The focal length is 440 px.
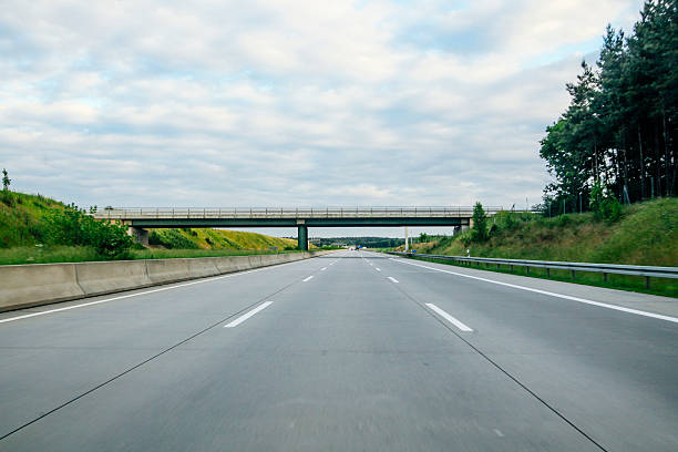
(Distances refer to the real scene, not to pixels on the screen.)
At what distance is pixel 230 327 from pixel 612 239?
24287 mm

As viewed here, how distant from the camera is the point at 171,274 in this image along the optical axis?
15273 mm

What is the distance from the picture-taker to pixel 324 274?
2066 centimetres

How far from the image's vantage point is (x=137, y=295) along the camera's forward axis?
36.3ft

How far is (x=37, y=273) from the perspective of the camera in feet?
29.9

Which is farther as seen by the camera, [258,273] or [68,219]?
[258,273]

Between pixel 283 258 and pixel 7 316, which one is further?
pixel 283 258

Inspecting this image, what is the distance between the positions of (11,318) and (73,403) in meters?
5.25

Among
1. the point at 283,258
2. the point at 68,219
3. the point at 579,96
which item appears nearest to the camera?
the point at 68,219

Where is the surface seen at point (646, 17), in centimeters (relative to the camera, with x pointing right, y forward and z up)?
(2326, 3334, 1580)

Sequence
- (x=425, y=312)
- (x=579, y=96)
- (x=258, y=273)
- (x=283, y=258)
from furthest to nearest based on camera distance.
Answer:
(x=579, y=96), (x=283, y=258), (x=258, y=273), (x=425, y=312)

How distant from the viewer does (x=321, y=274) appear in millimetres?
20688

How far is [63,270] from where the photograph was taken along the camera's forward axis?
9922mm

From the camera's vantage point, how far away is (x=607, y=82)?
34.1m

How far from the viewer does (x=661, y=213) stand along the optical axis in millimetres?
22703

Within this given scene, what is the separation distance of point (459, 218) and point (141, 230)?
136ft

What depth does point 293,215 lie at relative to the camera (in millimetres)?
56094

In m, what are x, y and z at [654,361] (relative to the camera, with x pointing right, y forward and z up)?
(3.31, 4.62, -1.42)

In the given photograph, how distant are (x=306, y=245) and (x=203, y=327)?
55598 mm

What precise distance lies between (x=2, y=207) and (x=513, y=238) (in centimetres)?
3874

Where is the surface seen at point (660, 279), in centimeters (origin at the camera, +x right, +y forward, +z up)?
(1032, 1413, -172)

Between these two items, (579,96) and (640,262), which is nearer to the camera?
(640,262)

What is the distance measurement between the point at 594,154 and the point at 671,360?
46.4 meters
